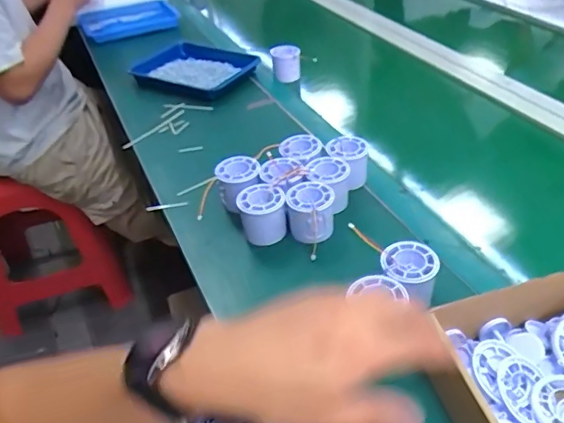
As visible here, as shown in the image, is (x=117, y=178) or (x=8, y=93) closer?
(x=8, y=93)

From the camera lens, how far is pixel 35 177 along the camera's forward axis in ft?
3.731

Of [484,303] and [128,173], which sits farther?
[128,173]

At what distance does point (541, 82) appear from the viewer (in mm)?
1244

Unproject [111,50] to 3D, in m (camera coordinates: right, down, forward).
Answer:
(-0.375, -0.354, 1.112)

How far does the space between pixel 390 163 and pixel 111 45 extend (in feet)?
4.330

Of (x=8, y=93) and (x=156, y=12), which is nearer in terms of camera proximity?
(x=8, y=93)

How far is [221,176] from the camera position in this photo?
61.2 cm

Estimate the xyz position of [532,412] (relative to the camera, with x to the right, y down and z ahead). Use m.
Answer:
(0.203, 0.163, 0.390)

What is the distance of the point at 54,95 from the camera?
112.2cm

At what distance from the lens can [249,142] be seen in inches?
31.14

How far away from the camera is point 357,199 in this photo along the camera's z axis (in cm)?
65.9

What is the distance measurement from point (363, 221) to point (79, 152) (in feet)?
2.577

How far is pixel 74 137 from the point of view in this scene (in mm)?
1178

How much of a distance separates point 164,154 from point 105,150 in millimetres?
476

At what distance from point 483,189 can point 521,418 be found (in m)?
1.917

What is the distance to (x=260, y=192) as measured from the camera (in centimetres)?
58.1

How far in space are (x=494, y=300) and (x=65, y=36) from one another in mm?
1054

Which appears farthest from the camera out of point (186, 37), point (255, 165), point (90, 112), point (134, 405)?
point (90, 112)

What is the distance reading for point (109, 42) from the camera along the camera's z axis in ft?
3.600

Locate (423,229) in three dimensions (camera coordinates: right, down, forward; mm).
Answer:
(200, 26, 691)

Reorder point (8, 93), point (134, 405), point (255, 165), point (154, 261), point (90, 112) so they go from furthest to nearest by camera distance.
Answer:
point (154, 261)
point (90, 112)
point (8, 93)
point (255, 165)
point (134, 405)

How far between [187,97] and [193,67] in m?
0.130
